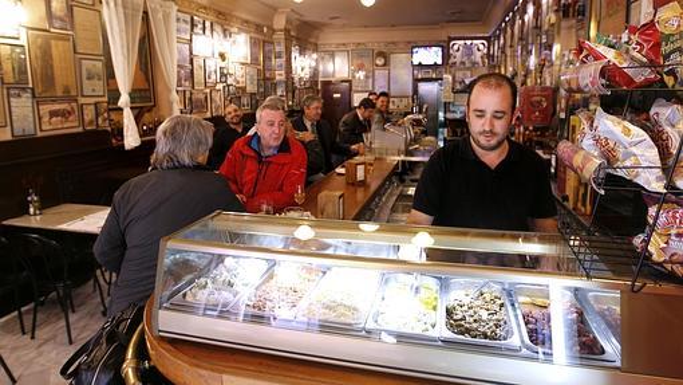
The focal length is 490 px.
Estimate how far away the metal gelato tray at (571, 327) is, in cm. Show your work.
Opposite edges: (514, 287), (616, 362)
True size ≈ 33.3 cm
Size in pixels = √((616 - 514)² + (362 - 287)²) = 127 px
Depth = focal length × true size / size in pixels = 490 × 33.3 / 127 = 128.5 cm
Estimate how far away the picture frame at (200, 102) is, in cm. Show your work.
Opposite edges: (199, 89), (199, 114)
True size ≈ 41.2 cm
Size in pixels = 114 - 89 = 25 px
Depth = focal length × true size / size in pixels = 490 × 41.2 / 25 = 807.5 cm
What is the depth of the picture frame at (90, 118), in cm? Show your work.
Opposite edges: (88, 103), (90, 129)
True size ≈ 29.8 cm
Size in pixels = √((90 - 88)² + (129 - 103)²) = 26 px
Depth = focal length × true size / size in pixels = 490 × 29.8 / 26 = 561.6 cm
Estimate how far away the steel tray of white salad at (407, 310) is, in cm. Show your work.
Opposite edges: (366, 323), (437, 323)
True size ≈ 21.2 cm
Size in pixels = 437 - 366 = 71 px
Depth = focal length × true size / size in pixels = 490 × 21.2 / 71 = 146.3 cm
